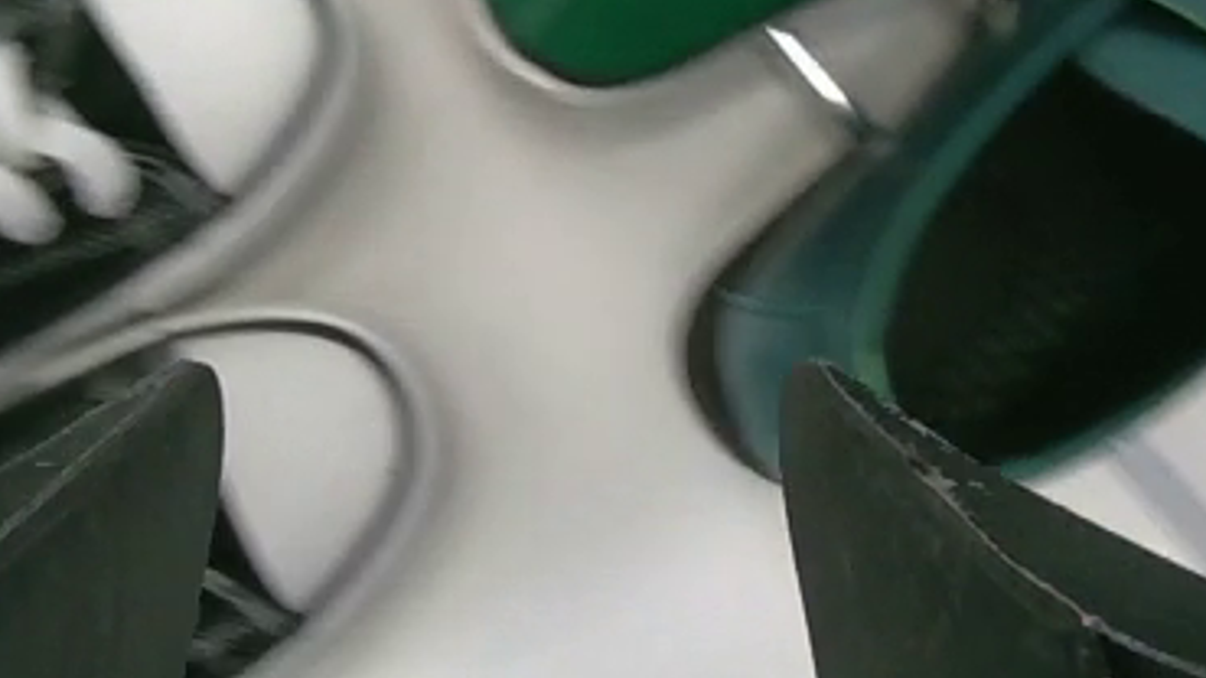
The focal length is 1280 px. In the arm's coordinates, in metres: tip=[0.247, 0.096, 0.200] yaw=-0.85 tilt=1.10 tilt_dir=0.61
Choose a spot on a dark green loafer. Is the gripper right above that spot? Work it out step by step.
Dark green loafer: at (1188, 128)
Where the gripper would land: (357, 451)
Gap right in the picture ≈ 0.182 m
Gap up in the picture ≈ 0.073 m
Picture right, in the arm's axes = (cos(yaw), sin(yaw)) = (cos(-0.85), sin(-0.85)) = (0.660, -0.751)
Picture up, in the arm's axes = (-sin(yaw), cos(yaw)) = (0.751, 0.660)
Move = gap right × picture right + gap up × picture up = 0.182 × (0.660, -0.751) + 0.073 × (0.751, 0.660) = (0.175, -0.089) m
Target = tip + move = (0.247, 0.096) + (0.175, -0.089) = (0.422, 0.007) m
Distance to move = √(0.175² + (-0.089)²) = 0.196 m
Lined up (within 0.02 m)? 0.196 ≥ 0.02, so no
